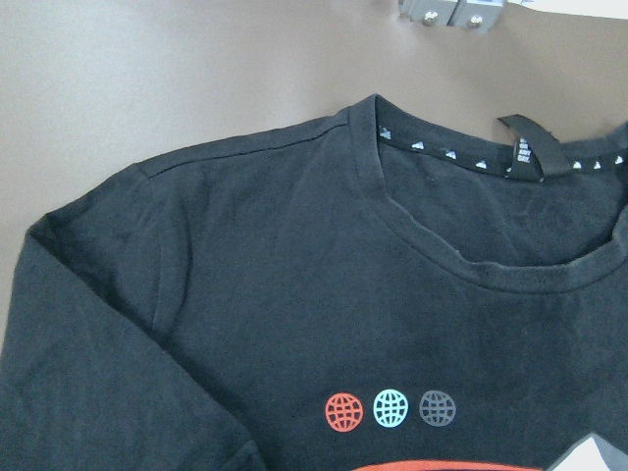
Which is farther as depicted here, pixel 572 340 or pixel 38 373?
pixel 572 340

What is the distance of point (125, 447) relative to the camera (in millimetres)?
189

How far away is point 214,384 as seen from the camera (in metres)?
0.211

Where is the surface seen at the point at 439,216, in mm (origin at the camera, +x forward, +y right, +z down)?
(261, 71, -13)

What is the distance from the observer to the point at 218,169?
25.2cm

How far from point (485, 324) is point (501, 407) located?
4.1 cm

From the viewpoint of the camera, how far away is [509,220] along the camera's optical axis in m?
0.268

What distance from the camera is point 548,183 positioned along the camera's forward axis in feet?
0.928

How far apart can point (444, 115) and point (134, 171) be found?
7.59 inches

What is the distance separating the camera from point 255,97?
0.282 m

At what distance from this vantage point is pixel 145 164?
24.8 centimetres

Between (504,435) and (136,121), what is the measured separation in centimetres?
25.9

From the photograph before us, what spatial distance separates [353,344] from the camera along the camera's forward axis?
0.738 feet

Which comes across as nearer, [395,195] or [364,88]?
[395,195]

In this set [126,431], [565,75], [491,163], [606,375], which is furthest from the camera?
[565,75]

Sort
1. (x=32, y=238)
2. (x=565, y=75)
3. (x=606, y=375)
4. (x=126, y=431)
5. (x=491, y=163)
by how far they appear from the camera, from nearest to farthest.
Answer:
(x=126, y=431) < (x=32, y=238) < (x=606, y=375) < (x=491, y=163) < (x=565, y=75)

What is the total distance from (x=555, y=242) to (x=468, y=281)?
0.066 metres

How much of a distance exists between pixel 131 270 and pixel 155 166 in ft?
0.195

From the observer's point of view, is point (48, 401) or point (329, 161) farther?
point (329, 161)

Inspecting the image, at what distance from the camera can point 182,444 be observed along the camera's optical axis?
0.627 ft

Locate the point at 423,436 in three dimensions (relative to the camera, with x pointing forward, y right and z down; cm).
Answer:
(21.4, 5.1, 9.3)

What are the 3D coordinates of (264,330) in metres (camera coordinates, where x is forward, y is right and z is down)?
(0.223, -0.024, 0.045)

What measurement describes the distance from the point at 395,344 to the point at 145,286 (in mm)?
126
